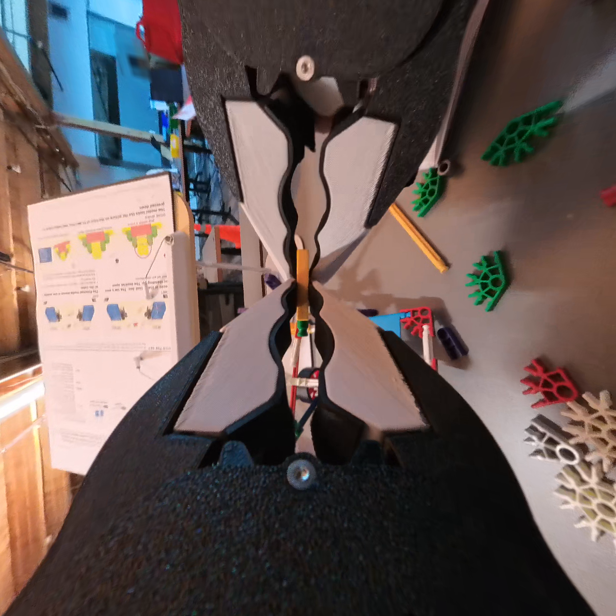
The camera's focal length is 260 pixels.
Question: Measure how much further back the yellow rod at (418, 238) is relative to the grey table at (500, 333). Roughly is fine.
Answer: It's 4 centimetres farther away.

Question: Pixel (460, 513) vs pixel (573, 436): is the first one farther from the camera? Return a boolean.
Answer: false

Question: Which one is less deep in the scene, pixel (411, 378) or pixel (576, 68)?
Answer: Pixel (411, 378), it seems.

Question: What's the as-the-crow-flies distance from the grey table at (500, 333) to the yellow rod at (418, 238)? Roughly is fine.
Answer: 9 centimetres or so.

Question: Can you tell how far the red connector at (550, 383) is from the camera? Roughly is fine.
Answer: Estimated at 14 centimetres.

